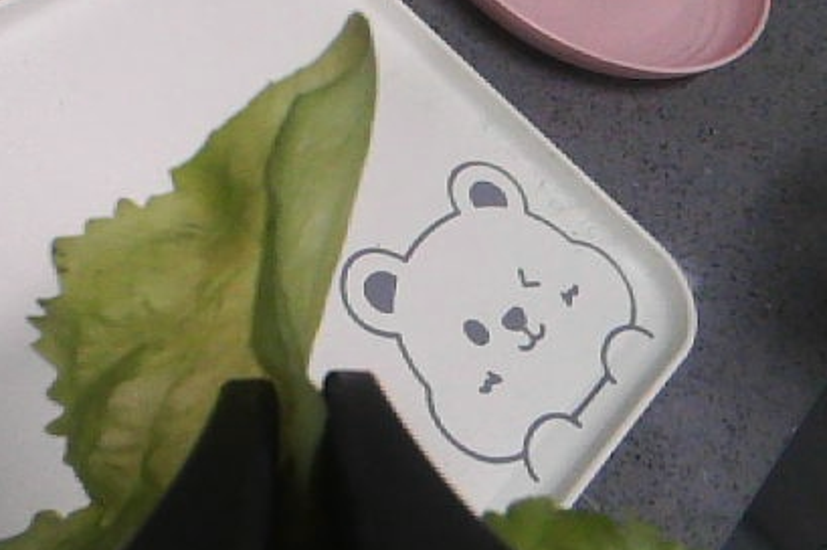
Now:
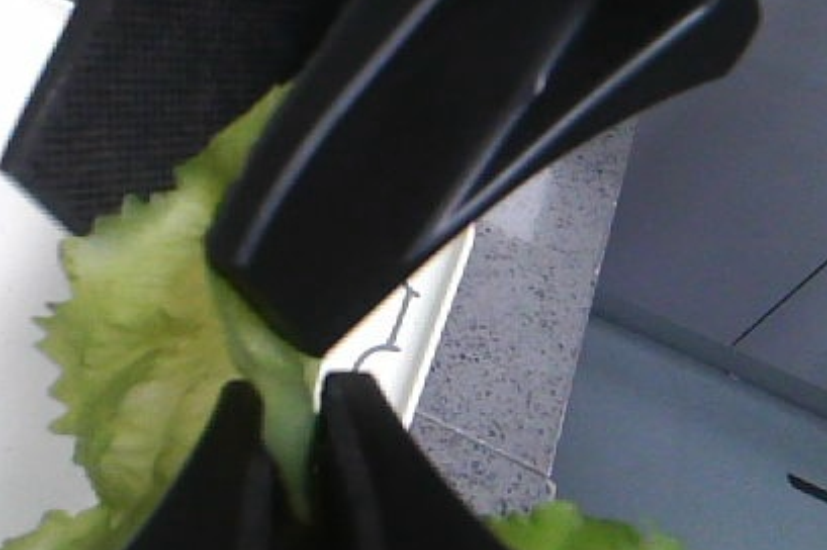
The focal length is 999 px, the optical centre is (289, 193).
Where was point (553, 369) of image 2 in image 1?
[720, 505]
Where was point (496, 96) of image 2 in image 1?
moved
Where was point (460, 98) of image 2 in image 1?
moved
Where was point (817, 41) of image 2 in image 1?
out of view
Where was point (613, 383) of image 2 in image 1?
hidden
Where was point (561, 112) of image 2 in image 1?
moved
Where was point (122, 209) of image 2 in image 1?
moved
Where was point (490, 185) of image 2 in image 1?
moved
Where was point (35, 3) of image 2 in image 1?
out of view
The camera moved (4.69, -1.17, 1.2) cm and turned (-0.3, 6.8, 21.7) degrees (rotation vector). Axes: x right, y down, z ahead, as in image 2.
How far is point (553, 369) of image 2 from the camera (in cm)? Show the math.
Match in image 1: (720, 505)
Lens distortion: small
Corrected for the turn = (720, 505) rotated by (0.3, -6.8, -21.7) degrees = (666, 334)
Parallax in x = 666 - 553 = 113 px
Pixels from centre = 666 - 289 = 377 px
Depth = (focal length * move right - pixels from centre * move ahead) / parallax = (999 * 4.69 - 377 * 1.2) / 113 = (4685.31 - 452.4) / 113 = 4232.91 / 113 = 37.5 cm
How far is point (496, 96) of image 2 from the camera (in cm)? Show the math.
Match in image 1: it moved, so can't triangulate
Depth by eye: about 12.6 cm
